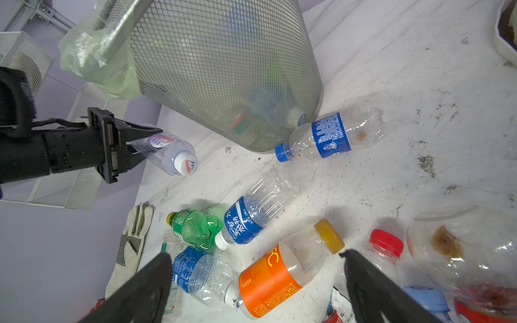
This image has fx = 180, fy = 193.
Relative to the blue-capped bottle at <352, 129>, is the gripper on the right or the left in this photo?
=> left
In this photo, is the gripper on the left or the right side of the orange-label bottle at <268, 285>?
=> left
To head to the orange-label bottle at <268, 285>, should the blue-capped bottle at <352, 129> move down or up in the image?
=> down
